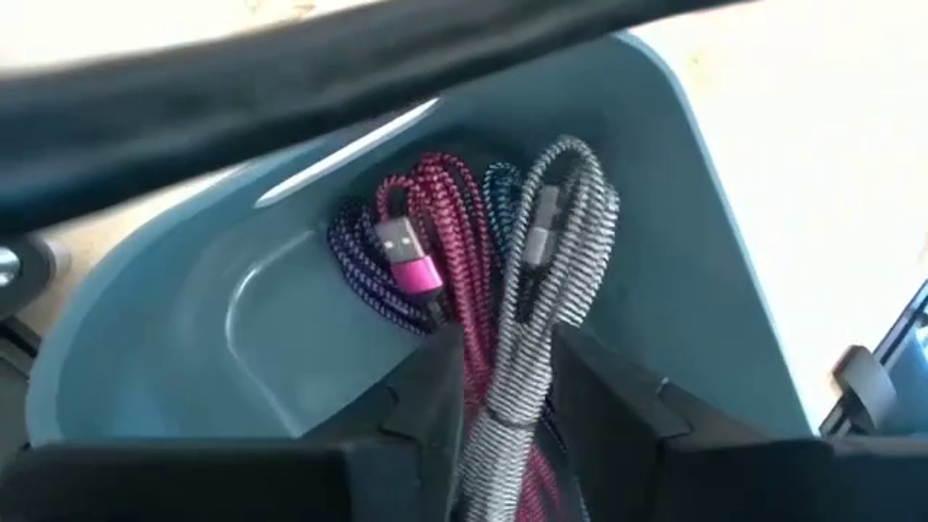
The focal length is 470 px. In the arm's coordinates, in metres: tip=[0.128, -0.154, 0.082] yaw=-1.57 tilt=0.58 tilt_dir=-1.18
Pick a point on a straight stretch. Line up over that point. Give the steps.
Straight stretch: pixel (508, 383)
Where the gripper would land: (409, 302)
Error right in the picture ~ 0.016 m
Error up in the picture ~ -0.020 m
Picture right, in the arm's axes = (cos(yaw), sin(yaw)) = (cos(-1.57), sin(-1.57)) = (0.001, -1.000)
Picture up, in the arm's axes = (-sin(yaw), cos(yaw)) = (1.000, 0.001)
Move = error right * picture right + error up * picture up = 0.016 * (0.001, -1.000) + (-0.020) * (1.000, 0.001) = (-0.020, -0.016) m
Goal = tip + move = (0.128, -0.154) + (-0.020, -0.016) = (0.108, -0.170) m
Distance to move = sqrt((-0.020)**2 + (-0.016)**2) = 0.026 m
Lined up already (within 0.02 m)? 0.026 >= 0.02, so no
